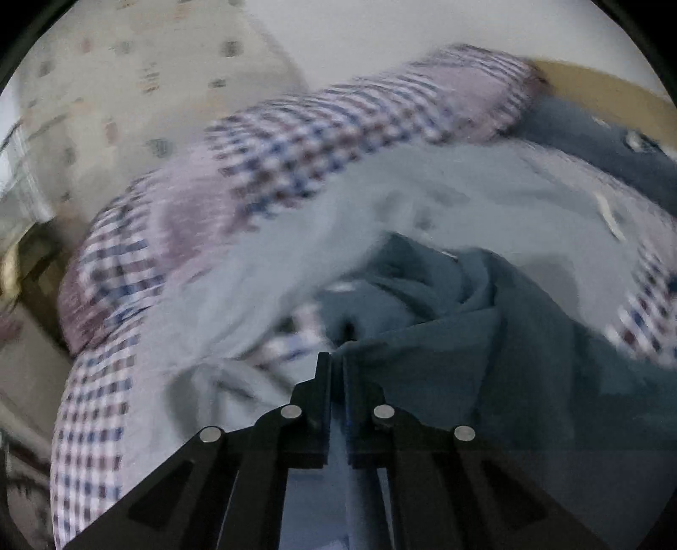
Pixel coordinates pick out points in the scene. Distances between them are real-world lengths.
**Question:** How far does the point at column 267, row 306 sit from the point at column 182, row 96?
**Answer:** 94.9 centimeters

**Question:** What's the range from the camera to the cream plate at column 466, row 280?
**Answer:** Cream plate not found

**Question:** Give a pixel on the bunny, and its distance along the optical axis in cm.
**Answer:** No bunny visible

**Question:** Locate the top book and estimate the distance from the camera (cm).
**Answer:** Not visible

**Question:** depth from camera for the point at column 178, row 164
**Answer:** 51.1 centimeters

